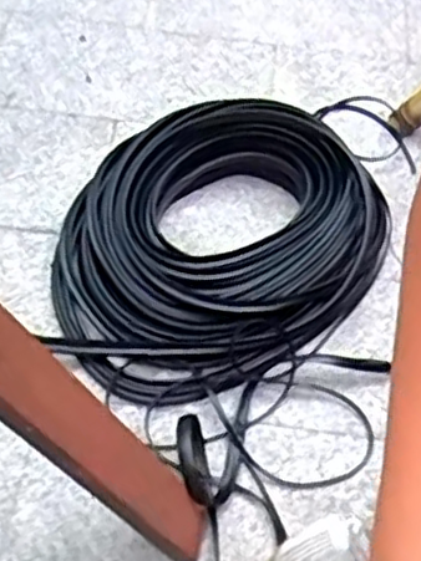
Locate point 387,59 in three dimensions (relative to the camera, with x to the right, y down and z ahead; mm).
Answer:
(414, -515, 1881)

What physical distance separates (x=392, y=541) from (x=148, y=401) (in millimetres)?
993

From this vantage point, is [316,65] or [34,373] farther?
[316,65]

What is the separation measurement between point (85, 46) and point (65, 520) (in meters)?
1.132

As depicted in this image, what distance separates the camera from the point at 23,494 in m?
1.244

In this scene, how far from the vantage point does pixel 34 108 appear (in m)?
1.781

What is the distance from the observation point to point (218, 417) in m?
1.311

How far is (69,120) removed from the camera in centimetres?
174.4

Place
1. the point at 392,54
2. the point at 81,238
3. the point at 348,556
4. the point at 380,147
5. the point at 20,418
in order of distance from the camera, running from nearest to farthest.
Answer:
the point at 20,418
the point at 348,556
the point at 81,238
the point at 380,147
the point at 392,54

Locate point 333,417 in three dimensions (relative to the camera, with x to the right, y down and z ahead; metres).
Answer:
(0.192, 0.211, 1.327)

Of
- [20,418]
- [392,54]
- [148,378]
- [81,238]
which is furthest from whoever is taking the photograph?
[392,54]

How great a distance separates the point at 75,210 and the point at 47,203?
104 millimetres

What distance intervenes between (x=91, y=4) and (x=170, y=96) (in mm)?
466

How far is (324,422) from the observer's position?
1323 millimetres

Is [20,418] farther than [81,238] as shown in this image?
No

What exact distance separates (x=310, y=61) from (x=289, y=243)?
641mm

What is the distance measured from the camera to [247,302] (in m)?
1.361

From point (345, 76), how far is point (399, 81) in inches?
4.86

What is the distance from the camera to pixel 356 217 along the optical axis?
57.39 inches

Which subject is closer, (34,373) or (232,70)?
(34,373)

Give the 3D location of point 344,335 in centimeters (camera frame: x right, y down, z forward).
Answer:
(22.5, 9.0, 141.3)

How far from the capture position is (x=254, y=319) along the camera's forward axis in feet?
4.462

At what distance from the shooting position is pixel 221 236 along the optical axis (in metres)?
1.560
